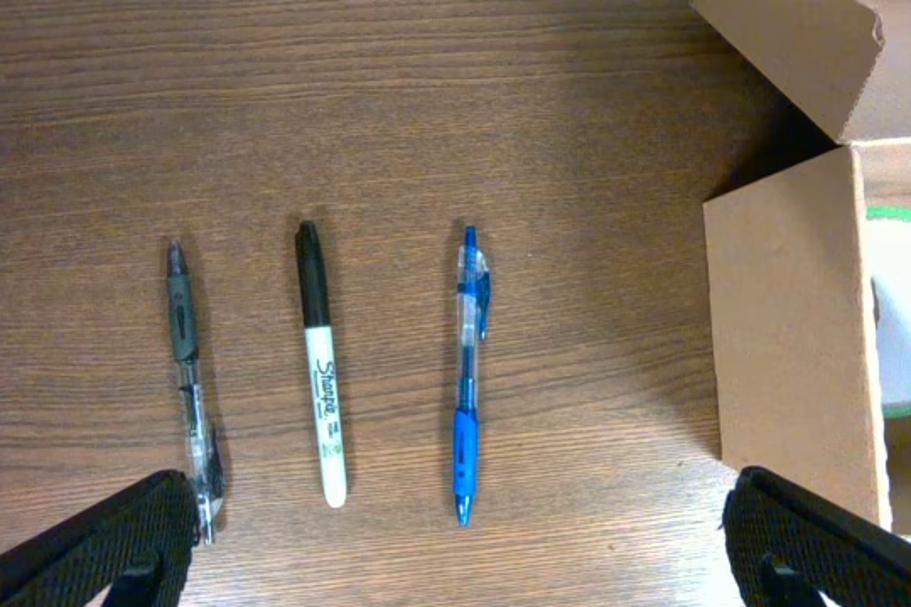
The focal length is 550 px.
jaw tip to the white marker seen at (309, 253) distance (cm): 19
jaw tip to the blue pen seen at (474, 277) distance (cm): 18
sensor-to-box seen at (891, 66) distance (cm): 18
the box seen at (891, 66) horizontal side vs hand: right
